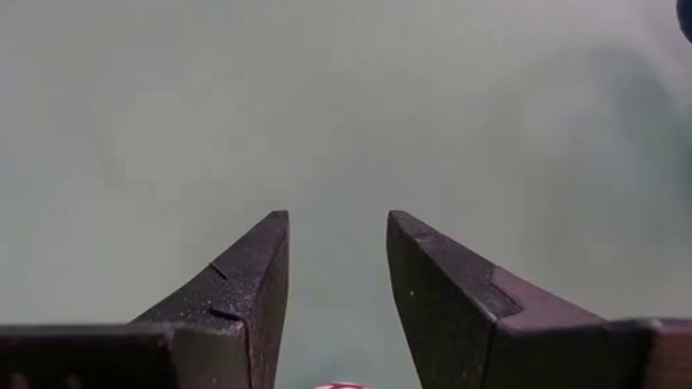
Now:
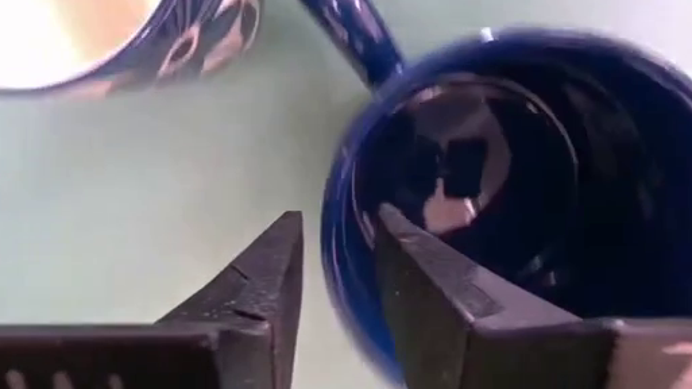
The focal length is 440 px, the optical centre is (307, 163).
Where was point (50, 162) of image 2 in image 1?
out of view
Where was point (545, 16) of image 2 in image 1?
out of view
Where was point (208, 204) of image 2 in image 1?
[166, 2]
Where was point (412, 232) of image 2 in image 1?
on the gripper
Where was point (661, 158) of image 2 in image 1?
out of view
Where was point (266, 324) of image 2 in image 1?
on the gripper
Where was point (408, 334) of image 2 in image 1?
on the gripper
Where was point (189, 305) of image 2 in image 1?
on the gripper
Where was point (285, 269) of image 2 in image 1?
on the gripper
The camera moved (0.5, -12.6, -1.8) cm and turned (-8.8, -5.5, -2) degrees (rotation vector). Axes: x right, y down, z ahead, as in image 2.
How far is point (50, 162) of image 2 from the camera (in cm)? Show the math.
Match in image 1: out of view, so can't triangulate
Estimated depth ≈ 22.1 cm
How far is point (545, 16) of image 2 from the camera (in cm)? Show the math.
Match in image 1: out of view, so can't triangulate
Estimated depth ≈ 18.0 cm
